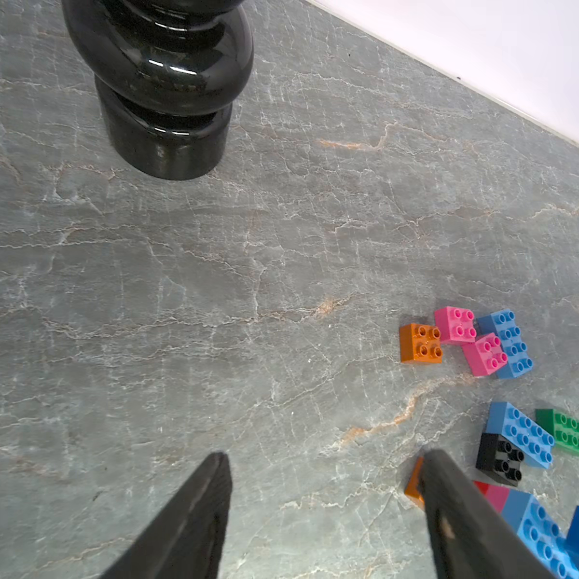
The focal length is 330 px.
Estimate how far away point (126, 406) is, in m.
0.210
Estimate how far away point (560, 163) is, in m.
0.549
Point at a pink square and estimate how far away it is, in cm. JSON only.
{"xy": [453, 318], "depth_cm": 32.0}
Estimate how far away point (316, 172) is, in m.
0.328
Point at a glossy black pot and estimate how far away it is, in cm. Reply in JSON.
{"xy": [167, 53], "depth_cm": 18.4}
